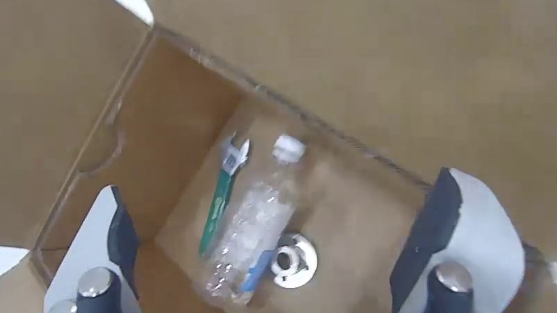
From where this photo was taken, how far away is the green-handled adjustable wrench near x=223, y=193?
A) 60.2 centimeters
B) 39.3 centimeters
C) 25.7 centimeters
B) 39.3 centimeters
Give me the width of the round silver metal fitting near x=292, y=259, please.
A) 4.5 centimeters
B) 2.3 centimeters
A) 4.5 centimeters
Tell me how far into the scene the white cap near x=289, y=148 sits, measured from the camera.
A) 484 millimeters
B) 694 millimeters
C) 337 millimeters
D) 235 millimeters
C) 337 millimeters
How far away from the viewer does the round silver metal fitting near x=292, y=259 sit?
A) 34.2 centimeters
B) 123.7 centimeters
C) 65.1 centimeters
A) 34.2 centimeters
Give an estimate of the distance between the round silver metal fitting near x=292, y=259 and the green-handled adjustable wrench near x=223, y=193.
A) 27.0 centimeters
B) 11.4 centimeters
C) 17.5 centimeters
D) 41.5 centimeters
B) 11.4 centimeters
